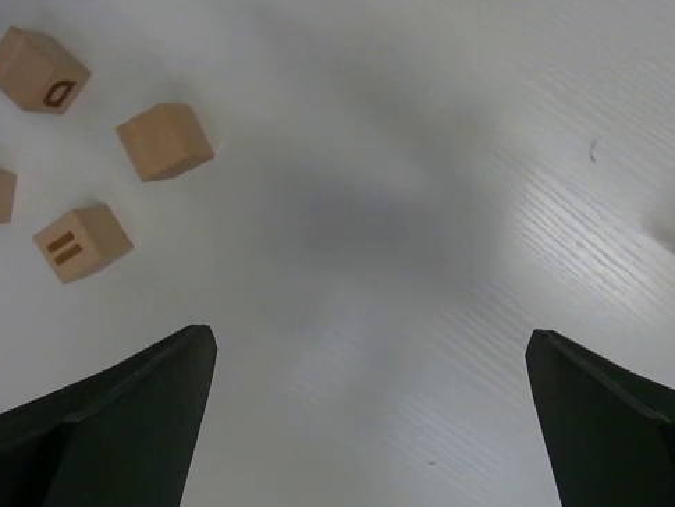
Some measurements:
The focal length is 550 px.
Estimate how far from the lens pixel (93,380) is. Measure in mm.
Around 107 mm
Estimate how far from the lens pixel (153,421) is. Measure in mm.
Around 112 mm
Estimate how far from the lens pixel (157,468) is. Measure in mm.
Around 115 mm
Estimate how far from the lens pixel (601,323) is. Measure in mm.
Around 274 mm
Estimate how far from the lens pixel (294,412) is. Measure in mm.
Around 319 mm
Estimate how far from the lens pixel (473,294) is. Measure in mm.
Around 285 mm
